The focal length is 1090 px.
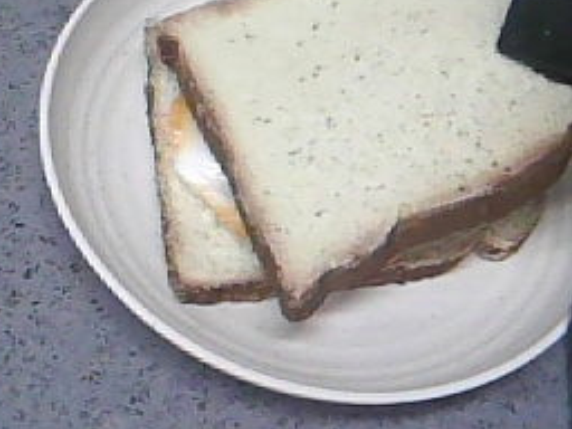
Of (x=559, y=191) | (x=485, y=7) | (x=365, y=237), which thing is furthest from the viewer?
(x=559, y=191)

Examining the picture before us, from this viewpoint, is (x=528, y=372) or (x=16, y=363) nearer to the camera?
(x=16, y=363)

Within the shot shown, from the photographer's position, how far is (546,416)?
35.5 centimetres

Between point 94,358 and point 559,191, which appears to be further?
point 559,191

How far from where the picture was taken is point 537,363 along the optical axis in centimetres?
36.4

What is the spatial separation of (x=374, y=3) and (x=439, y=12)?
0.021m

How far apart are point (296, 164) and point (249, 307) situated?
5.0cm

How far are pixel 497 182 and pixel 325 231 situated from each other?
2.11 inches

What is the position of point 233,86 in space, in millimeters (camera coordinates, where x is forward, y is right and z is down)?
(347, -17, -41)

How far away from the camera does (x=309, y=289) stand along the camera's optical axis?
32.7 cm

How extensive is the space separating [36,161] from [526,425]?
0.588 feet

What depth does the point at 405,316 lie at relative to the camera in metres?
0.362

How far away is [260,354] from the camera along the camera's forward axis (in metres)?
0.341

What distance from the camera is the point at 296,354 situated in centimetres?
34.6

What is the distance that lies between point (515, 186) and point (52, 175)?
5.60 inches

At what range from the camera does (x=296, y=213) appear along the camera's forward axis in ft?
1.089

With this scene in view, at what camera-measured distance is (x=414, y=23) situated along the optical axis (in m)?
0.351

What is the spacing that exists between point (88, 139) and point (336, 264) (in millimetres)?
102

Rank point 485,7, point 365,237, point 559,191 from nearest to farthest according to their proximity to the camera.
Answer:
point 365,237 → point 485,7 → point 559,191

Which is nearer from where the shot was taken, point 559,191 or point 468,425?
point 468,425

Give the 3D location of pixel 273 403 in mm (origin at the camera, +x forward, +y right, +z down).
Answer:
(344, -4, 56)

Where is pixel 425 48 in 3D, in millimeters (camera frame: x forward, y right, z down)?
(347, 45, -53)

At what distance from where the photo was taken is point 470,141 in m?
0.335
